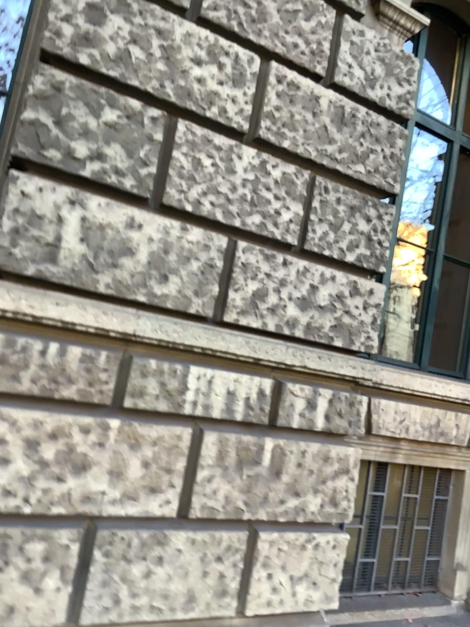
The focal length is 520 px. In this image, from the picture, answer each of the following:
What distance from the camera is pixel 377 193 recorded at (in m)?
3.30

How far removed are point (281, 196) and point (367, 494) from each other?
232cm

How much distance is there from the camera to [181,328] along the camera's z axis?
2664mm

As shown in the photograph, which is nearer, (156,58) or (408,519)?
(156,58)

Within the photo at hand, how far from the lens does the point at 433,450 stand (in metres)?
3.89

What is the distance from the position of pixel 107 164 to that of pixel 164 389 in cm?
113

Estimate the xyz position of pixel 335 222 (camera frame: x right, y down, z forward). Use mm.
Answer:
(604, -500, 3127)

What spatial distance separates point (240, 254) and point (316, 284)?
1.71 feet

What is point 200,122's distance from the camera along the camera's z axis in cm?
274

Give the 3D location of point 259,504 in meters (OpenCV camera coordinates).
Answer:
(0.14, 1.08, 2.86)

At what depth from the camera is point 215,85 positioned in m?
2.78

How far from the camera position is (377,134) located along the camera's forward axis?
10.8 feet

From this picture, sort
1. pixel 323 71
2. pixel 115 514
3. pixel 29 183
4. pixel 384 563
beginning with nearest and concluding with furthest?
pixel 29 183, pixel 115 514, pixel 323 71, pixel 384 563

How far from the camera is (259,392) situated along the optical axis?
2.88m

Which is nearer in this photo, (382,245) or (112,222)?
(112,222)

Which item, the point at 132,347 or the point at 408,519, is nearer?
the point at 132,347

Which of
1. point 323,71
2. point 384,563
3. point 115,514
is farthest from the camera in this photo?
point 384,563

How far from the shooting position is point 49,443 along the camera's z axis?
7.71 ft

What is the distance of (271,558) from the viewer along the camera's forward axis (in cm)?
289

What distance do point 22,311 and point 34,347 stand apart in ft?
0.56

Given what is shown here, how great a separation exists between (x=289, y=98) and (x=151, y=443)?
2.04 m

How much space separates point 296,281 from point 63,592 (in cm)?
193

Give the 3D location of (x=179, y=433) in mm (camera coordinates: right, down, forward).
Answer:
(-281, 642, 2654)
